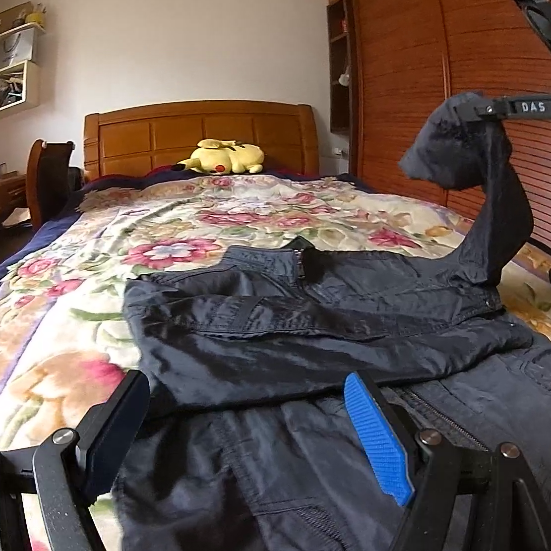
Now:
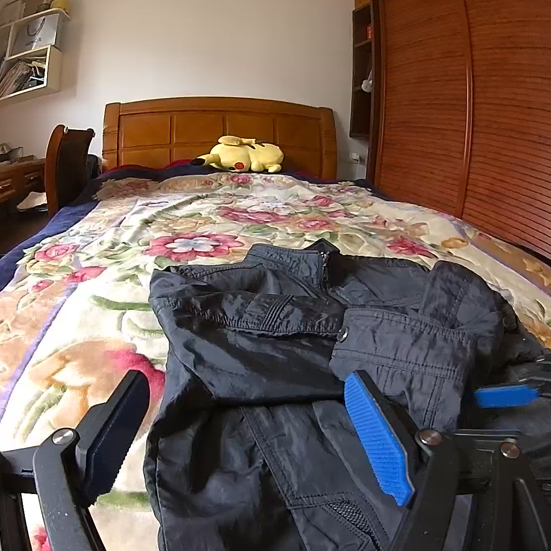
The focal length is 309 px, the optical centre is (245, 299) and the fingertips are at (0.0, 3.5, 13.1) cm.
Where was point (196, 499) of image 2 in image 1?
[160, 505]
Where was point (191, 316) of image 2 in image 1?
[160, 323]
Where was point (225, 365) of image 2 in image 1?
[191, 370]
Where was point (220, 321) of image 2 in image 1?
[190, 327]
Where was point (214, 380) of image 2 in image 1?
[179, 387]
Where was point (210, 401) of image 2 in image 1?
[176, 408]
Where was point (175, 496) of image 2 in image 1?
[138, 503]
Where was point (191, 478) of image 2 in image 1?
[156, 485]
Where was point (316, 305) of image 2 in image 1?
[289, 304]
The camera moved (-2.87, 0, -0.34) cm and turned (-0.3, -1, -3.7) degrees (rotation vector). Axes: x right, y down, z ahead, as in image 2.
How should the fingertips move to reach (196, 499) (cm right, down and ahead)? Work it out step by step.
In image 1: (160, 505)
Lens distortion: too large to triangulate
Depth: about 16.0 cm
Right of the camera: about -3.0 cm
Down from the camera: about 12.4 cm
From the fingertips = (right, down, depth) - fingertips = (-3.0, 12.4, 16.0) - (0.0, 3.5, 13.1) = (-3.0, 8.9, 2.9) cm
Between the fingers? no
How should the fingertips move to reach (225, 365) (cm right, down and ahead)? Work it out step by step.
In image 1: (191, 370)
Lens distortion: small
Corrected for the turn = (191, 370) rotated by (0.3, 1, 3.7) degrees = (192, 365)
Parallax in x = 192 - 225 = -33 px
Pixels from centre = 192 - 245 = -53 px
Depth = (focal length * move right - pixels from centre * move ahead) / parallax = (309 * (-2.87) - (-53) * (-0.34)) / (-33) = (-886.83 - 18.02) / (-33) = -904.85 / (-33) = 27.4 cm
Right of the camera = (x - centre x) * depth / focal length = (225 - 245) * 27.4 / 309 = -1.8 cm
Down from the camera = (y - centre y) * depth / focal length = (365 - 299) * 27.4 / 309 = 5.9 cm
From the fingertips = (right, down, depth) - fingertips = (-1.8, 5.9, 27.4) - (0.0, 3.5, 13.1) = (-1.8, 2.4, 14.3) cm
Between the fingers? no
